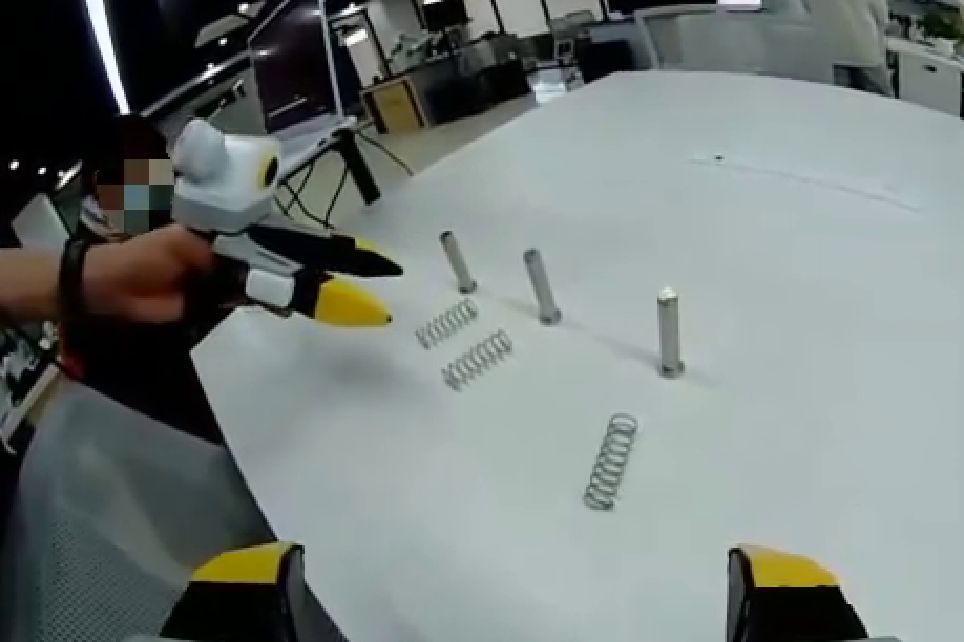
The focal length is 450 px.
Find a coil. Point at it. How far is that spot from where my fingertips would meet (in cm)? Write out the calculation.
Where the fingertips would meet: at (520, 564), depth: about 12.5 cm
Coil: at (458, 315), depth: about 37.0 cm
Ahead = object depth - fingertip depth = 37.0 - 12.5 = 24.5 cm
Right of the fingertips: about -4.4 cm
Down from the fingertips: about -10.1 cm
Total distance = sqrt(ahead^2 + right^2 + down^2) = sqrt(24.5^2 + (-4.4)^2 + (-10.1)^2) = 26.9 cm
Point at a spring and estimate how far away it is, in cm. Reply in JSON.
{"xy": [608, 468], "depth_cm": 23.0}
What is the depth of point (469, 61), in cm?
440.7
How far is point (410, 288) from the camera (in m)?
0.430
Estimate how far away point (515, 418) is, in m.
0.274
